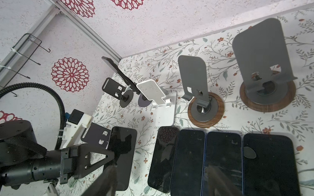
Relative to the dark stand plate at (x=96, y=135), how far back does pixel (x=70, y=70) sit?
28.0 cm
Depth to pixel (x=111, y=175), please.
8.8 cm
Quick one: depth of pixel (x=274, y=60)?
20.6 cm
Please determine whether pixel (x=34, y=194) is closer to the camera than pixel (x=269, y=66). (Y/N)
N
I want to know how far pixel (x=212, y=153) is from the camera.
26.9 cm
